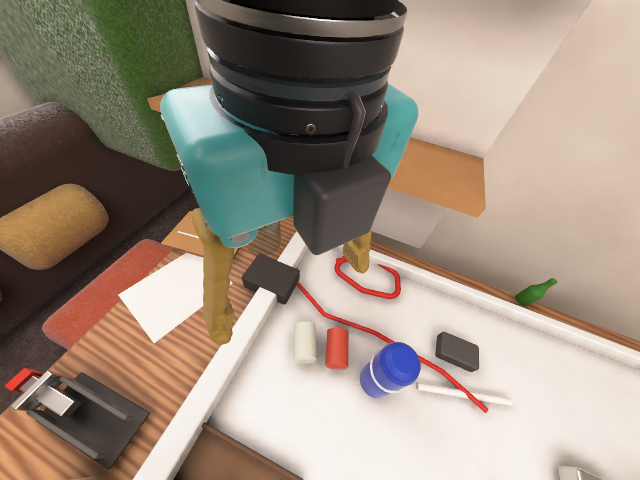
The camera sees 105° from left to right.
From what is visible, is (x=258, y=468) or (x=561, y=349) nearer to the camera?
(x=258, y=468)

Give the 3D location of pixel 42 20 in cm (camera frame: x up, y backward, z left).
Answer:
(56.8, -63.9, 71.9)

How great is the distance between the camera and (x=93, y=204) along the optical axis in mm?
923

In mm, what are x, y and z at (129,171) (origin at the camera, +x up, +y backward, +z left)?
(297, -1071, 827)

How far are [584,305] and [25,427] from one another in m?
1.857

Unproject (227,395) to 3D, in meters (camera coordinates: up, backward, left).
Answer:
(-0.324, -0.515, 0.193)

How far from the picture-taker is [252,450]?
1.472 ft

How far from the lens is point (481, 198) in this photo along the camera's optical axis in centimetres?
57.5

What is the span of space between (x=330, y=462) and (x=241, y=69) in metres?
0.614

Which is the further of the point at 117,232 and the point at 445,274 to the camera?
the point at 117,232

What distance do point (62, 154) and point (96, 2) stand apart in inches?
20.71

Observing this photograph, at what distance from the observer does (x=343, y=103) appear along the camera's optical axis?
74 mm

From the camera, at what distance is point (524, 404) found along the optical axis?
0.560 m

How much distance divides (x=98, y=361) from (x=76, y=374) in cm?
4.0

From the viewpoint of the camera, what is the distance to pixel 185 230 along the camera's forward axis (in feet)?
2.531

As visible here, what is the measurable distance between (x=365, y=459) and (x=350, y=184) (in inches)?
23.31

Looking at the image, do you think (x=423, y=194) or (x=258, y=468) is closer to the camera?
(x=258, y=468)

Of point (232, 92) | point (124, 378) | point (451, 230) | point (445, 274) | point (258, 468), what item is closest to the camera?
point (232, 92)

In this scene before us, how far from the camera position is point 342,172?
0.087 metres

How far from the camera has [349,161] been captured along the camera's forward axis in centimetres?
8.7

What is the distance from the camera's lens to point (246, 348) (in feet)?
1.810

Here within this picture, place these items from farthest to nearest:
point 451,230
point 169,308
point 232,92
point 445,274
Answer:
point 451,230, point 445,274, point 169,308, point 232,92

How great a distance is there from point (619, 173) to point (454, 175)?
56.5cm
